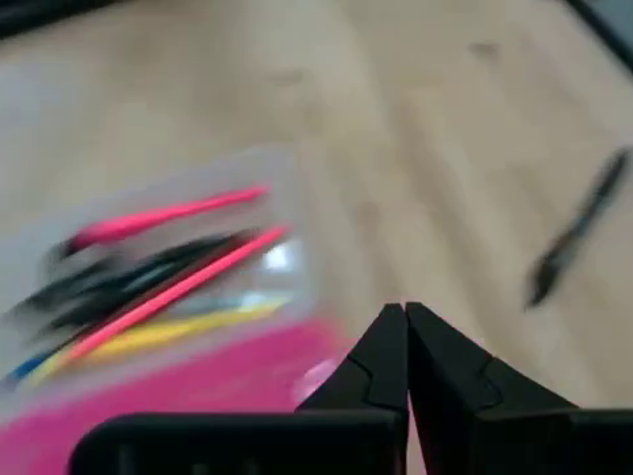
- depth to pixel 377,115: 0.342 m
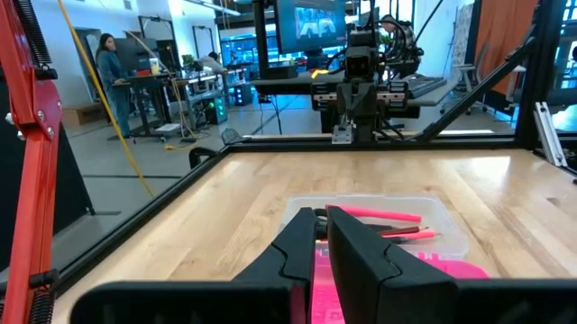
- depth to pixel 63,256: 1.750 m
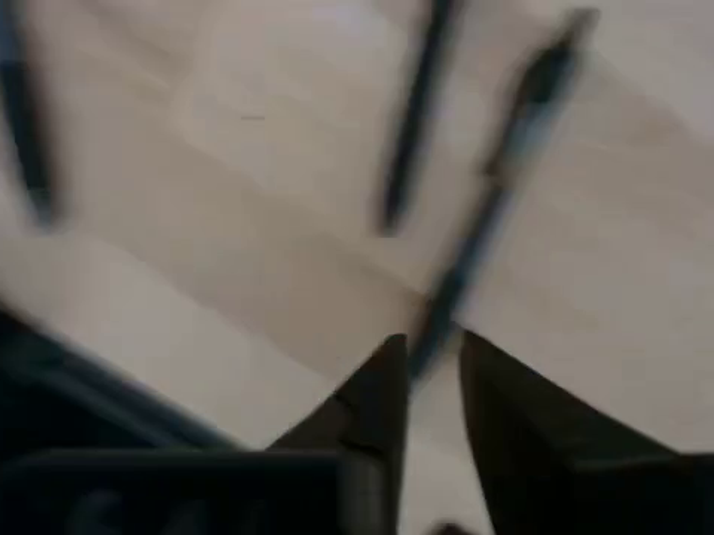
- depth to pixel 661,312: 0.159 m
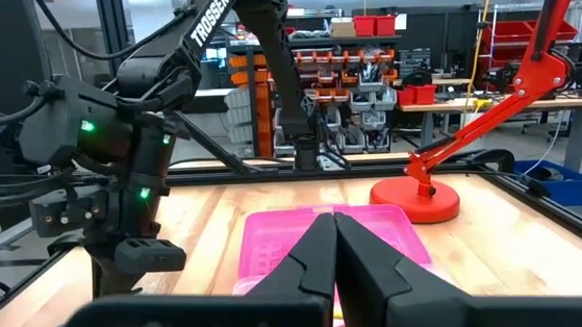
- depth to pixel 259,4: 0.507 m
